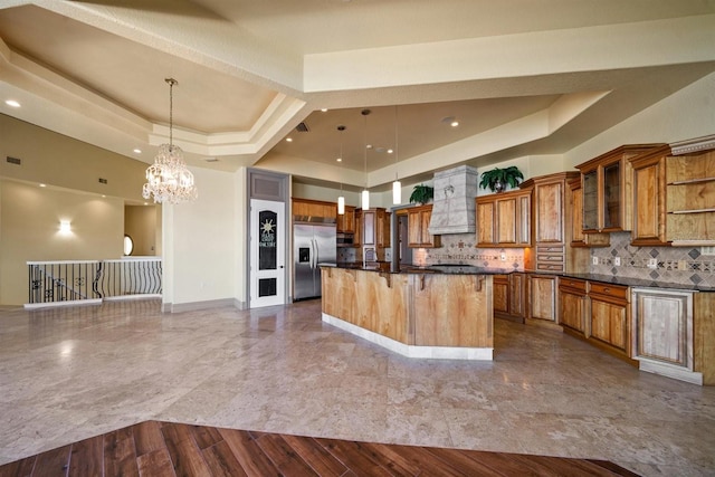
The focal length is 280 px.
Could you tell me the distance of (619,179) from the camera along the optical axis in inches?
136

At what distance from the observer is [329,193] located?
8.01 m

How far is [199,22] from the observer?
2404mm

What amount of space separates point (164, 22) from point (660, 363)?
5.58 m

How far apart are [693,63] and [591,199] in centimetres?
181

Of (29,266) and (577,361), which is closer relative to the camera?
(577,361)

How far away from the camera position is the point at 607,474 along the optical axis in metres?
1.60

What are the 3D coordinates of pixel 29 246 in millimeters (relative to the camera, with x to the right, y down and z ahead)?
(-8560, 204, 7223)

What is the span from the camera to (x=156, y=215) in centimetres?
1001

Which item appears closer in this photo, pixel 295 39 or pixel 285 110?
pixel 295 39

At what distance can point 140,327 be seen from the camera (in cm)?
451

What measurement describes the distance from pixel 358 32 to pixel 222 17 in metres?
1.23

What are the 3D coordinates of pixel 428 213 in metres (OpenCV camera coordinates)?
(1.70, -0.59, 6.65)

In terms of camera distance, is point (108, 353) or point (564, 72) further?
point (108, 353)

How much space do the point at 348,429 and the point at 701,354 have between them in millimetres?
3386

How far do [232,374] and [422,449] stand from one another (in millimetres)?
2003

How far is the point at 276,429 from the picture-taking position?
2014 mm

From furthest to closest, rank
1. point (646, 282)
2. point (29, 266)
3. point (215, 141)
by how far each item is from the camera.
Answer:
point (29, 266) > point (215, 141) > point (646, 282)

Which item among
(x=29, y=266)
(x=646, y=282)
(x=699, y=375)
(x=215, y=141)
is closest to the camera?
(x=699, y=375)

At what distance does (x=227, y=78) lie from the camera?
11.0 ft

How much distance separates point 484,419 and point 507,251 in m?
3.98

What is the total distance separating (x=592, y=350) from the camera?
11.5 ft

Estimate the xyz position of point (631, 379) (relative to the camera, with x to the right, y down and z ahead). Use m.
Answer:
(2.71, 1.39, 2.74)
